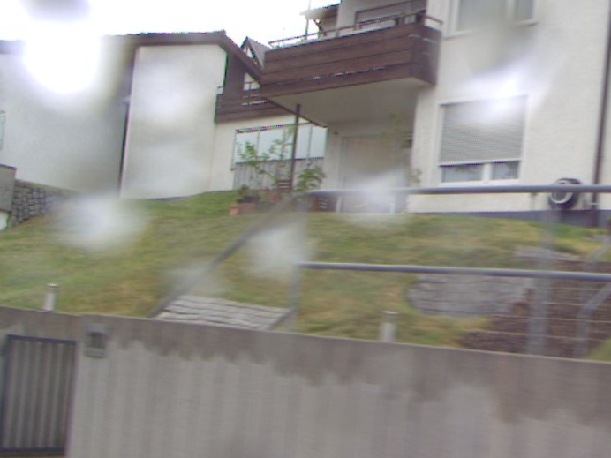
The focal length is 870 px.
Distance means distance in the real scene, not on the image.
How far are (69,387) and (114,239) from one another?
5.84 m

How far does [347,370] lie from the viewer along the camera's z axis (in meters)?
5.37

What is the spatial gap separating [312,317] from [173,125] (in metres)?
25.2

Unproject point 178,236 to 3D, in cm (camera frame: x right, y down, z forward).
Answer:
(-181, 16, 1385)

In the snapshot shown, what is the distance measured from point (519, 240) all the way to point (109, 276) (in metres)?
4.79

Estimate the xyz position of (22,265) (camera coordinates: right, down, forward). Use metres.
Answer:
(-3.69, 0.54, 12.88)

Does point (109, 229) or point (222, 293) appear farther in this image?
point (109, 229)

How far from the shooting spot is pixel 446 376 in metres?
4.86

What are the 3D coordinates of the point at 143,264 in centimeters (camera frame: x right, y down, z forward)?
(-189, 45, 1131)

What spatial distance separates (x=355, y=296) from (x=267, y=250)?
8.46ft

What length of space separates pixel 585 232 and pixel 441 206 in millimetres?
4319

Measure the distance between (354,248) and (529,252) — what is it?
2.11 m

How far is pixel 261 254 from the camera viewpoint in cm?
1091

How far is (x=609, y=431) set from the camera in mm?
4110

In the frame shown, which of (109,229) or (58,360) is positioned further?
(109,229)

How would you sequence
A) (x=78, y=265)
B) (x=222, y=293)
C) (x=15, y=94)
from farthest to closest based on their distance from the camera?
(x=15, y=94), (x=78, y=265), (x=222, y=293)

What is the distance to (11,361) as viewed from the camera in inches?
324

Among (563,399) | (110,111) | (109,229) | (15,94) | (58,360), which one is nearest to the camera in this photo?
(563,399)

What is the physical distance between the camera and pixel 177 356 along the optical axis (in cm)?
649

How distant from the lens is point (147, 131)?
32.1 meters

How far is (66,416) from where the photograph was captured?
8700mm

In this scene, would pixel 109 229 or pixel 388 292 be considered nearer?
pixel 388 292

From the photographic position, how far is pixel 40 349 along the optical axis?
856 centimetres
